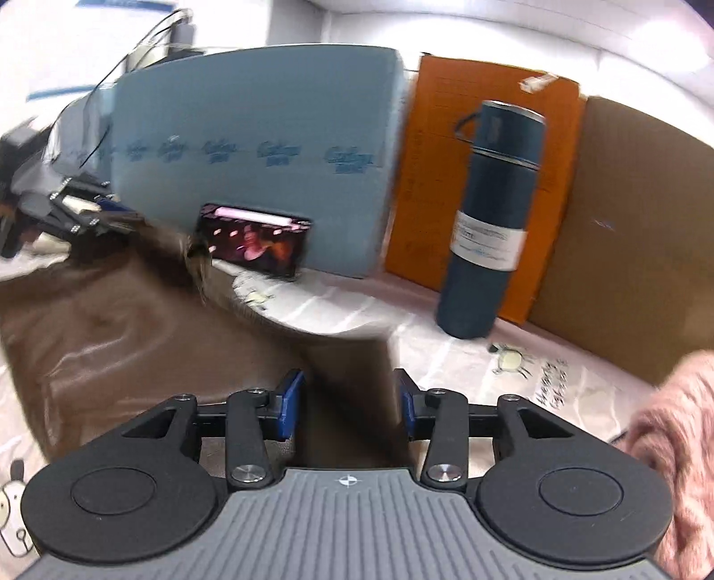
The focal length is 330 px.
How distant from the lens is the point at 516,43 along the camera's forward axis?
2.462 m

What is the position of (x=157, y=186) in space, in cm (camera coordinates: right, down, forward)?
(-29.4, -16.9, 42.6)

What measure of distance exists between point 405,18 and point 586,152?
4.113m

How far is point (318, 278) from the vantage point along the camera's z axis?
15.22 inches

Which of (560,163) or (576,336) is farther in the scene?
(576,336)

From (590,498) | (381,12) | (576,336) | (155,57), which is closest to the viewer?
(590,498)

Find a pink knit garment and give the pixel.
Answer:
(670, 446)

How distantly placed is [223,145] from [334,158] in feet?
0.501

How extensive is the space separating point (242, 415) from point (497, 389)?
222 mm

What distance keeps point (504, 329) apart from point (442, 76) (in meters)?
0.288

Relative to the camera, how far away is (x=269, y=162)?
1.198ft

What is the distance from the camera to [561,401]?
0.229 meters

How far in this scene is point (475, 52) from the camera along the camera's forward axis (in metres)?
2.722

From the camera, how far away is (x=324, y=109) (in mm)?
323

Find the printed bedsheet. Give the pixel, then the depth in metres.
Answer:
(451, 357), 0.278 metres

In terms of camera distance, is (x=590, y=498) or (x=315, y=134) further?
(x=315, y=134)

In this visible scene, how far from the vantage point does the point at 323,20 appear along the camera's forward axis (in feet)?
9.986

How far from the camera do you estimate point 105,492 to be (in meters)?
0.041

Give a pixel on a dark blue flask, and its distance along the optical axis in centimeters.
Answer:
(491, 223), 26.1 centimeters

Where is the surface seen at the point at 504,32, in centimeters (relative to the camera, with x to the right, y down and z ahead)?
(168.9, -289.2, 246.2)
